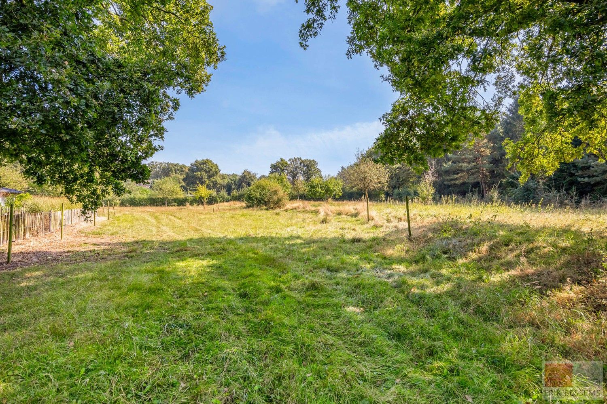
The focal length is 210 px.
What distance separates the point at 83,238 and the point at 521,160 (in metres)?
18.4

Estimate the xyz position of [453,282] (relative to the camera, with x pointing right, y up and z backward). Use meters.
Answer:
(3.28, -1.75, -4.68)

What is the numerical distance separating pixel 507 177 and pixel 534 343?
29911 millimetres

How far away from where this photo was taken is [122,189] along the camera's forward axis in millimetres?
5141

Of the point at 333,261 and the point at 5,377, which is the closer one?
the point at 5,377

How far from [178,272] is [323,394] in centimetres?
467

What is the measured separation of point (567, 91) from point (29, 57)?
8.25 metres

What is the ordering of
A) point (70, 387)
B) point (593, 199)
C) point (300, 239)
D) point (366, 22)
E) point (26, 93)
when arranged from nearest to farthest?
point (70, 387) < point (26, 93) < point (366, 22) < point (300, 239) < point (593, 199)

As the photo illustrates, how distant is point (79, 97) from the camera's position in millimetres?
3570

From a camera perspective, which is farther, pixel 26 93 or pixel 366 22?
pixel 366 22

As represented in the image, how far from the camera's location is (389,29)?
420cm

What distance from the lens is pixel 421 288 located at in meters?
4.50

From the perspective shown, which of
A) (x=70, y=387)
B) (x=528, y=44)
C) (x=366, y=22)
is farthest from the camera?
(x=366, y=22)

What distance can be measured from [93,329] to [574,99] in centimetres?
785

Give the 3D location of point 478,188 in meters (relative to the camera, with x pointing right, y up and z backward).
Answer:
(27.30, 2.11, -33.47)

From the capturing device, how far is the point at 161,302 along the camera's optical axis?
12.7 ft

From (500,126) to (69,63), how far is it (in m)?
41.4

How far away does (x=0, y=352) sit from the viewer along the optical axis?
2539mm

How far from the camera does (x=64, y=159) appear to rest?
4480 millimetres

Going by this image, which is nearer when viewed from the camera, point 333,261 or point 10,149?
point 10,149

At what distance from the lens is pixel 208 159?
60.9 m

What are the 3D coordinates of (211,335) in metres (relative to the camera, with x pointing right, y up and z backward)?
(-1.31, -1.90, -3.03)

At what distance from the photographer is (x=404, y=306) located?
3863 millimetres
